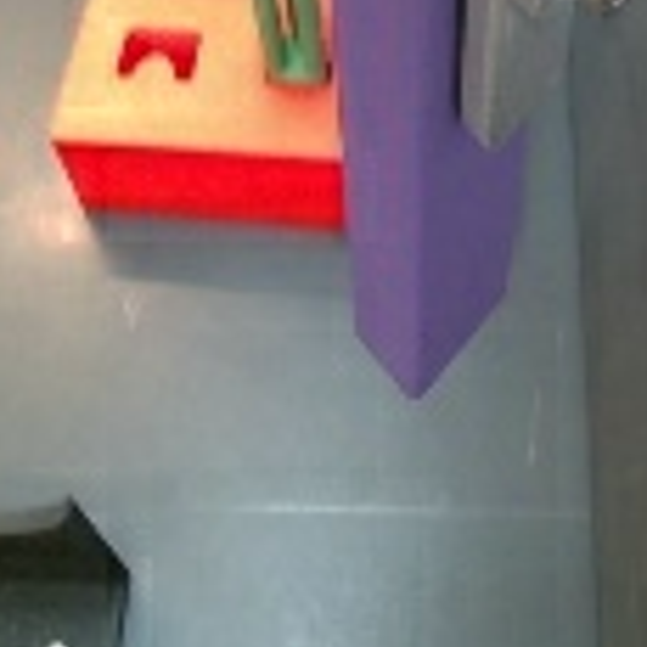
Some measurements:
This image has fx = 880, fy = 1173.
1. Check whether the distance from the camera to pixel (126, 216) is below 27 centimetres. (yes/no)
no
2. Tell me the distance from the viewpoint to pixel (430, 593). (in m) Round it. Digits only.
0.39
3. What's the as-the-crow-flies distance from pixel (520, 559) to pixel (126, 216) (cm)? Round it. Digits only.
25
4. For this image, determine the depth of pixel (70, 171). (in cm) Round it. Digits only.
46
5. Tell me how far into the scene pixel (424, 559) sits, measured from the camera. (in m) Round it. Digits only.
0.40
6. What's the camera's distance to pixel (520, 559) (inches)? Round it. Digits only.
15
